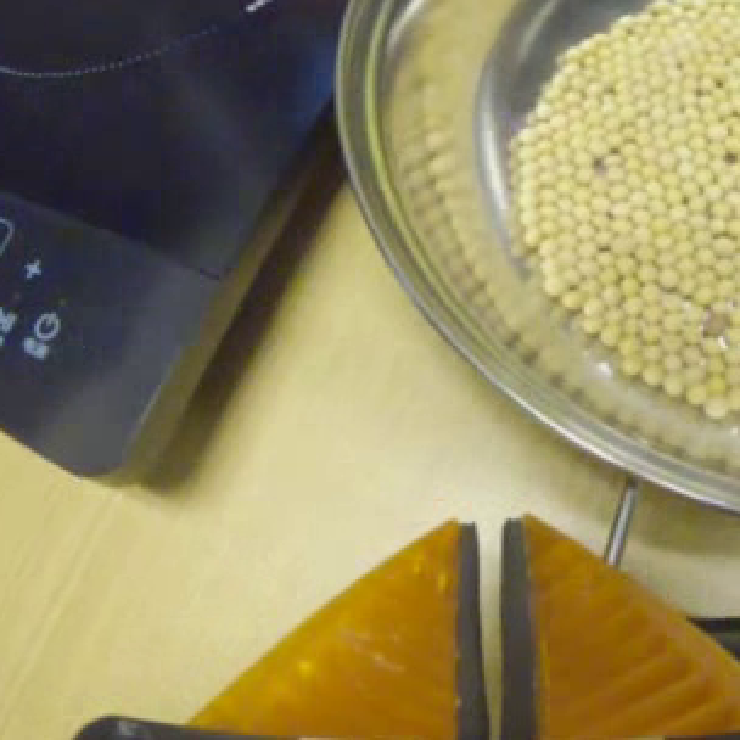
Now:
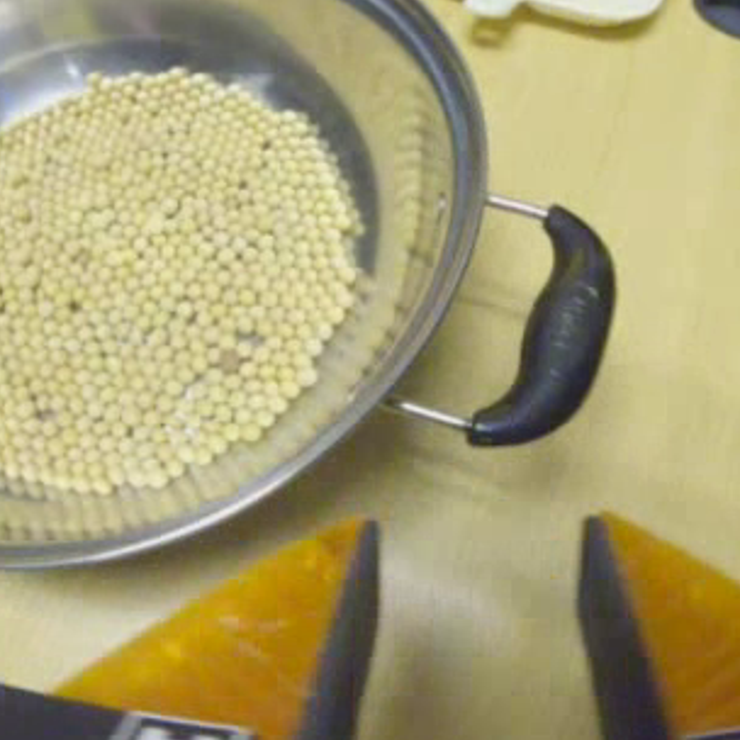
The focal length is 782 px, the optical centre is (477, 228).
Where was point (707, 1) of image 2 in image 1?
out of view
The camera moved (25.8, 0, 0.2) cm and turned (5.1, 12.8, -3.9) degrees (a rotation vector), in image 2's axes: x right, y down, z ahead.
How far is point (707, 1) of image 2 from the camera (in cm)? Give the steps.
Match in image 1: out of view, so can't triangulate
Estimated depth ≈ 43.0 cm
